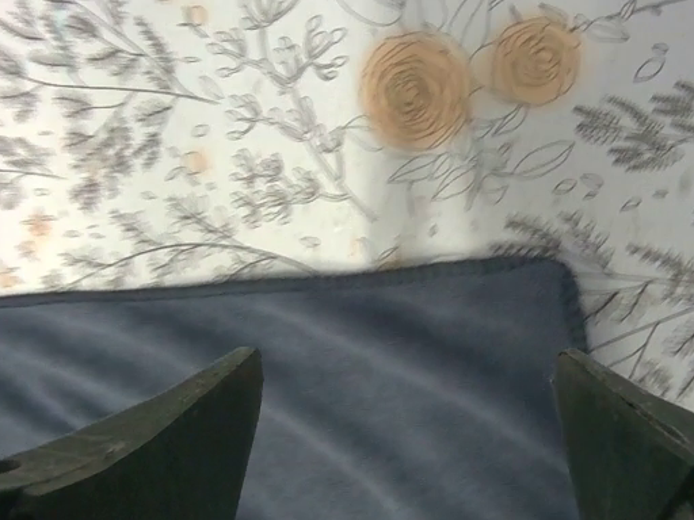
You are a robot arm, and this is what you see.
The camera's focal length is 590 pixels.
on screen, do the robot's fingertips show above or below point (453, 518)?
above
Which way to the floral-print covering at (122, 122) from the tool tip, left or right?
left
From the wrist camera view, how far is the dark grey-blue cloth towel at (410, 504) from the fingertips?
approximately 4.9 in
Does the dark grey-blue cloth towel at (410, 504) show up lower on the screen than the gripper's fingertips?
yes
